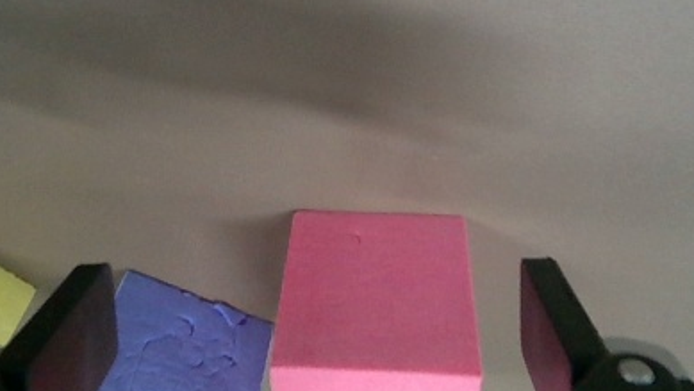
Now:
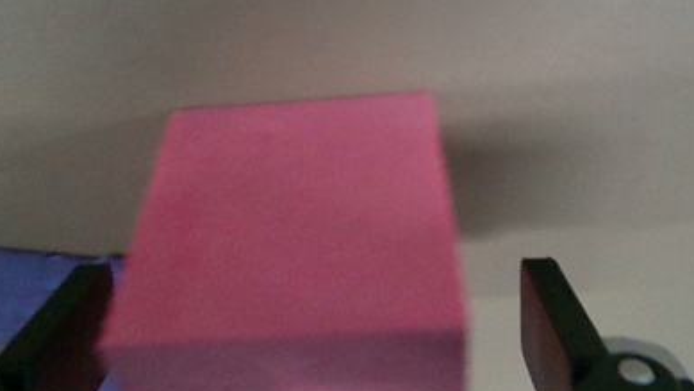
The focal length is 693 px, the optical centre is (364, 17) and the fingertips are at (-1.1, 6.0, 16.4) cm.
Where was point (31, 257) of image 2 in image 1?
[171, 290]
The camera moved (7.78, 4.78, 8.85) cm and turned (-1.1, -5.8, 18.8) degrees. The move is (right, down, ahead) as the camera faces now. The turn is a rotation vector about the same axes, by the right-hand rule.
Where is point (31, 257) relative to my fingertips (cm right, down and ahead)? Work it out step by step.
Same point in image 1: (171, 290)
Lens distortion: small
Corrected for the turn = (171, 290) rotated by (1.1, 5.8, -18.8) degrees = (338, 306)
Parallax in x = 338 - 31 = 307 px
Pixels from centre = 338 - 364 = -26 px
Depth = (focal length * move right - pixels from centre * move ahead) / parallax = (693 * 7.78 - (-26) * 8.85) / 307 = (5391.54 - (-230.1)) / 307 = 5621.64 / 307 = 18.3 cm
Right of the camera = (x - centre x) * depth / focal length = (31 - 364) * 18.3 / 693 = -8.8 cm
Down from the camera = (y - centre y) * depth / focal length = (257 - 17) * 18.3 / 693 = 6.3 cm
From the fingertips = (right, down, depth) - fingertips = (-8.8, 6.3, 18.3) - (-1.1, 6.0, 16.4) = (-7.7, 0.3, 1.9) cm
Between the fingers? no
